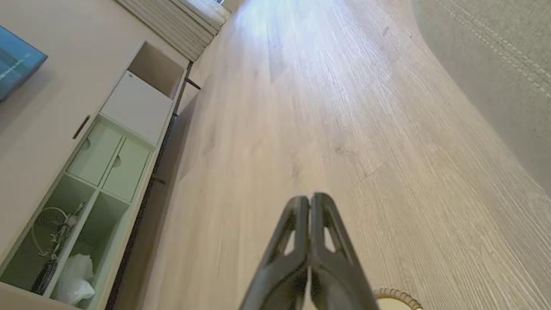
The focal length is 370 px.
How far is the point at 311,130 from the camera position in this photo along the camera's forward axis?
1.155 meters

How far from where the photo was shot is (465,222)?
0.577m

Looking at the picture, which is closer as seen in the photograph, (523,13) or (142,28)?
(523,13)

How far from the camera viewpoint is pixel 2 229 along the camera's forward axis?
1646 mm

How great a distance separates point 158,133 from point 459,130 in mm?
1758

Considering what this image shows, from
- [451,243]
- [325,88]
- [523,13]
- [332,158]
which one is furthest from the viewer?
[325,88]

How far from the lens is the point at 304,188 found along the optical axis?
1.015 meters

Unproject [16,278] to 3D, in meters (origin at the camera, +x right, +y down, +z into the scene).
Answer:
(-0.916, 0.437, 1.396)

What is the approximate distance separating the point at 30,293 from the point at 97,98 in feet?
5.393

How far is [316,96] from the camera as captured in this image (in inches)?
49.30

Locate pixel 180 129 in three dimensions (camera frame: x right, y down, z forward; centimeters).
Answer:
(-66.0, -17.7, 268.5)

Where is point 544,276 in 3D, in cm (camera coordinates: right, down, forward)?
(34.3, 15.6, 45.0)

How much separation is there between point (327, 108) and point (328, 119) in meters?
0.054

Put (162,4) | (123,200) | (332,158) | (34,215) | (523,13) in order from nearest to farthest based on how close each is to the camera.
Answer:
(523,13)
(332,158)
(34,215)
(123,200)
(162,4)

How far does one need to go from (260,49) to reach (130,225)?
117.0 centimetres

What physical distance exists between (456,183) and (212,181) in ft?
3.827

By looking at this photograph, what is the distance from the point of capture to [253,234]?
3.649 feet

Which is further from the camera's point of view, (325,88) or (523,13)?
(325,88)

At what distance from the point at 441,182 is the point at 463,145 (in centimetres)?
8.0

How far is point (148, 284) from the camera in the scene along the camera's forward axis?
5.213ft

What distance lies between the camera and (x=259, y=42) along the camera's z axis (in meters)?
2.269

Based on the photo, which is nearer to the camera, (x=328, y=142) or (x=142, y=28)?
(x=328, y=142)

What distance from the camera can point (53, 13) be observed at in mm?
2861
